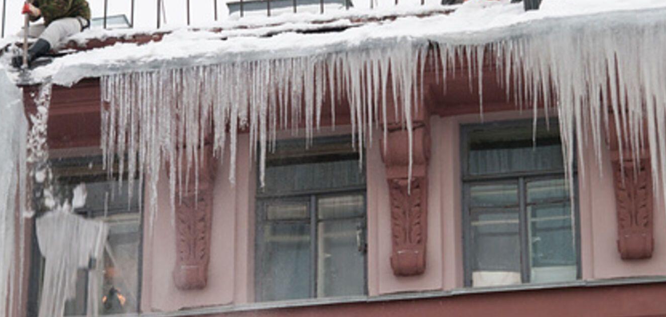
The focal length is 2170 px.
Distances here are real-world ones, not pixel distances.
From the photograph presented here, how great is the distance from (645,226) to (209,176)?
325cm

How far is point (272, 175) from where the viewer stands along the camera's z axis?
16400mm

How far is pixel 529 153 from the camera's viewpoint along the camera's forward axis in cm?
1610

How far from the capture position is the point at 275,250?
1620cm

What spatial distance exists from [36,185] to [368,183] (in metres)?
2.60

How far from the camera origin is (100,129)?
1645 cm

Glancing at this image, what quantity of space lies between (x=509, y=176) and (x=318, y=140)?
150 centimetres

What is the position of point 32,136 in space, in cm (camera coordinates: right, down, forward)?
(-227, -17, 1633)

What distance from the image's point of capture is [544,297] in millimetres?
15054

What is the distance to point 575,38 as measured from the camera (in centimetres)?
1554

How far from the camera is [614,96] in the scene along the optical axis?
15565mm

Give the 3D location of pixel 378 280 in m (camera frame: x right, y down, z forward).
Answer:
(0.33, 0.88, 15.69)

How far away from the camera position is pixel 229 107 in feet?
52.7

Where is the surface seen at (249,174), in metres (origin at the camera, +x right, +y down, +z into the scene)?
(-0.63, 0.12, 16.30)

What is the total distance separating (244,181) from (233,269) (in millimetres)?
729

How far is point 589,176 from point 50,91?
405cm

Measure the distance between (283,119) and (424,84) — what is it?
119cm

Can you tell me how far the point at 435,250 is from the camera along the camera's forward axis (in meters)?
15.7
